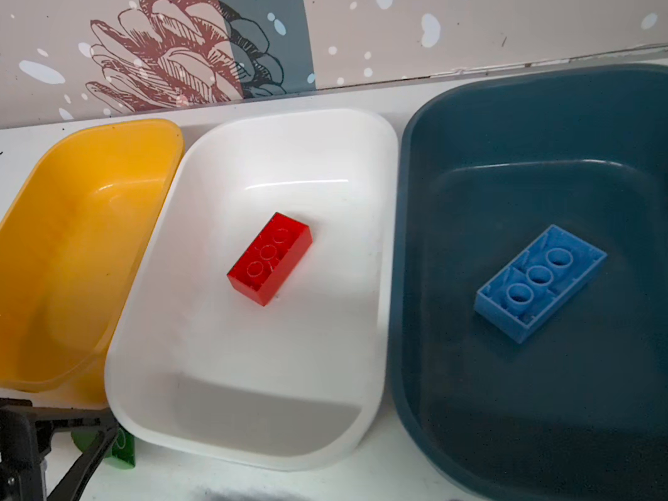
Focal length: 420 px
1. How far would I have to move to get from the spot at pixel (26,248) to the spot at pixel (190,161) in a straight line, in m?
About 0.178 m.
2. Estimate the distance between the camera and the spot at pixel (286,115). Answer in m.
About 0.339 m.
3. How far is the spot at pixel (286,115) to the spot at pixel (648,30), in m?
About 0.309 m.
